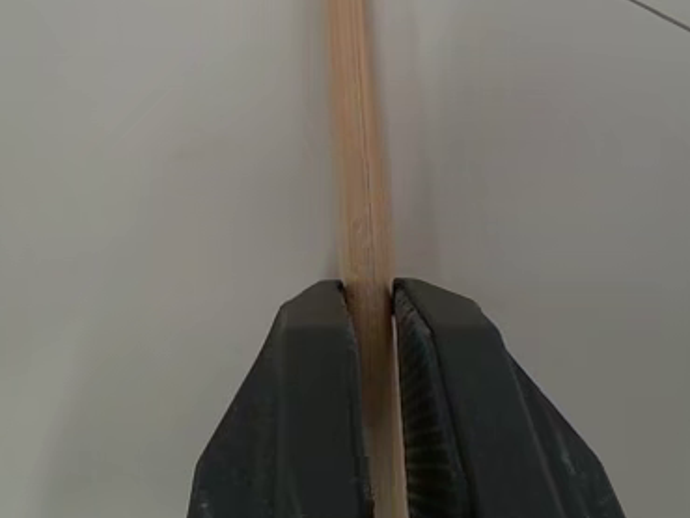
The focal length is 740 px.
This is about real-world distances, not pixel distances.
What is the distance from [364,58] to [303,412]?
0.195 ft

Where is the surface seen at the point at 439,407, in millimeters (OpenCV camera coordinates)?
(9, 14, 70)

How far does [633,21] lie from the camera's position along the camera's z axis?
0.124 metres

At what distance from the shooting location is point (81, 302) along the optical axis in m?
0.104

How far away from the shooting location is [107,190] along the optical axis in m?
0.107

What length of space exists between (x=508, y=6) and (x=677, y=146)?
35mm

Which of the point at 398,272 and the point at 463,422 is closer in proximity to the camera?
the point at 463,422

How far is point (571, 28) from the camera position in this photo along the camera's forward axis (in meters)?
0.121

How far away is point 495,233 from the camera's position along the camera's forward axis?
11.0 centimetres

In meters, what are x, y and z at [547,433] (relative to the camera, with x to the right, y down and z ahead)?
(0.018, 0.016, 0.068)

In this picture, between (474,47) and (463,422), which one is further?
(474,47)

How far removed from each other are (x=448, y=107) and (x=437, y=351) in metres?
0.051

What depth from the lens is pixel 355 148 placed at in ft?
0.341

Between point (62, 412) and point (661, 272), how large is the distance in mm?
90

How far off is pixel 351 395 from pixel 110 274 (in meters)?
0.051

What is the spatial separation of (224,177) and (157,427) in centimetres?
3.7

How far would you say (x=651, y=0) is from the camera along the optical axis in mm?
125

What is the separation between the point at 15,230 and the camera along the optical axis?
0.106 m

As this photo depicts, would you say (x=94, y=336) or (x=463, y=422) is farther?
(x=94, y=336)

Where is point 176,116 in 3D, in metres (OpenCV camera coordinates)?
(-0.025, -0.021, 0.109)

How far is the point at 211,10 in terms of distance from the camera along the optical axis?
0.113m
